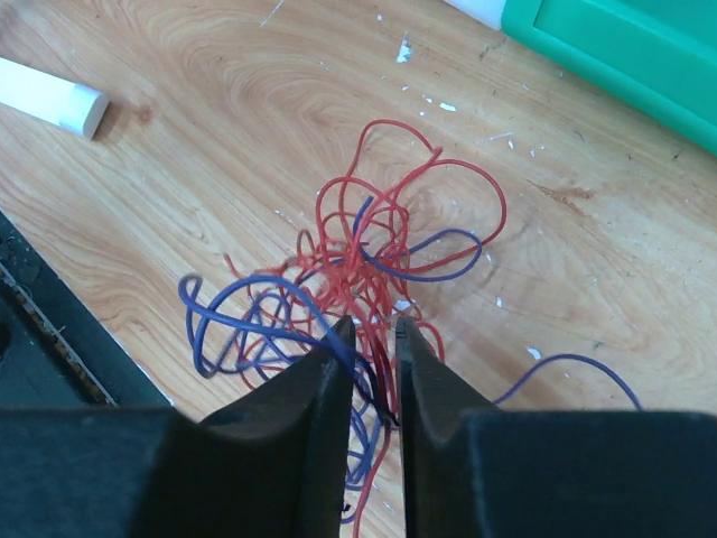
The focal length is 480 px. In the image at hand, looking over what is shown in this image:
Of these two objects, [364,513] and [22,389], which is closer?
[364,513]

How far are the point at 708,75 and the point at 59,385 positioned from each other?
0.36 metres

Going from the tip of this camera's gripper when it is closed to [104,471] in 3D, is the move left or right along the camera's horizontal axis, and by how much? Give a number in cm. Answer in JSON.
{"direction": "left", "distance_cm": 2.3}

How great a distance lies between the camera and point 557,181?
0.21 meters

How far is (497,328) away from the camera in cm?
20.8

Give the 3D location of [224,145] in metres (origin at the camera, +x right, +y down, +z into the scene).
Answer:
(-0.077, -0.072, 0.287)

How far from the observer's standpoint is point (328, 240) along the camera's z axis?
24.7 cm

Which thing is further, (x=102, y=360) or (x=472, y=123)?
(x=102, y=360)

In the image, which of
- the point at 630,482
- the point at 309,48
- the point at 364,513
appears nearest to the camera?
the point at 630,482

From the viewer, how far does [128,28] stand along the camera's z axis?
33.8 cm

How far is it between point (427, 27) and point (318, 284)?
0.15 metres

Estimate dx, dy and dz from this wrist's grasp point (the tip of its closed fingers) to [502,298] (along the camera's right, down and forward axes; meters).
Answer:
(0.058, -0.006, 0.061)

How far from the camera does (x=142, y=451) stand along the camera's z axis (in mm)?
36

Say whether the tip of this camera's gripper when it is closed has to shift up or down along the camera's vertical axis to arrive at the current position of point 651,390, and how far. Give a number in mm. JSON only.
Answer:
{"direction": "down", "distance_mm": 30}

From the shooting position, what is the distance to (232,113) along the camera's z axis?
0.29 meters

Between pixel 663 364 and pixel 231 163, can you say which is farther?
pixel 231 163

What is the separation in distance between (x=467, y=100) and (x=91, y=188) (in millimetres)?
245

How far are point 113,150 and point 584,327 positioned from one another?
0.982 feet

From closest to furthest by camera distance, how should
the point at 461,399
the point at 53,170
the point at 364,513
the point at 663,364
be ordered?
1. the point at 461,399
2. the point at 663,364
3. the point at 364,513
4. the point at 53,170

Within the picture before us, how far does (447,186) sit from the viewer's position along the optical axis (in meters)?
0.23

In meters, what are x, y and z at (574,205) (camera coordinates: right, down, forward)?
(0.095, -0.028, 0.205)

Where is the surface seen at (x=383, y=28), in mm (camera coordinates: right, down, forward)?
(14, -131, 259)

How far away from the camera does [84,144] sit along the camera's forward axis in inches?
13.11

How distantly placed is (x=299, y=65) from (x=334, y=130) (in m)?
0.05

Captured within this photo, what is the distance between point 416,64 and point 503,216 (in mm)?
96

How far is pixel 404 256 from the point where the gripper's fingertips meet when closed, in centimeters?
8.7

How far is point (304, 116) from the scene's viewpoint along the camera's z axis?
10.59 inches
